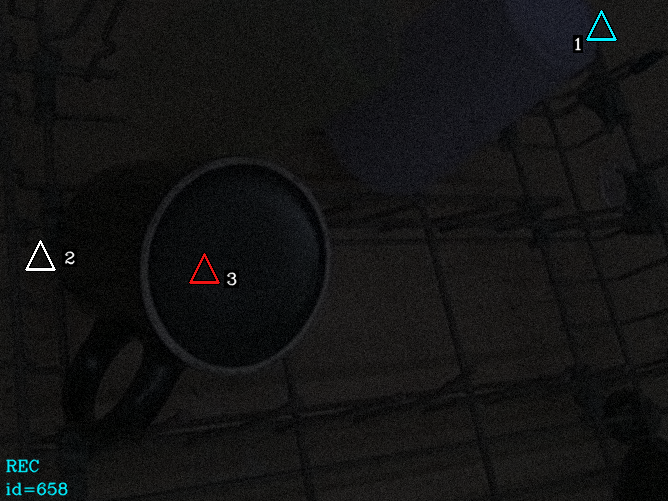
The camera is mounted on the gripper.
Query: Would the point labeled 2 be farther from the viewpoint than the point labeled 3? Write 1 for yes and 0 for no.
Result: 1
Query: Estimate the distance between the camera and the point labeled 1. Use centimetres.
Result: 68.8 centimeters.
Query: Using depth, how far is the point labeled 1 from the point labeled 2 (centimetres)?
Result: 55.7 centimeters.
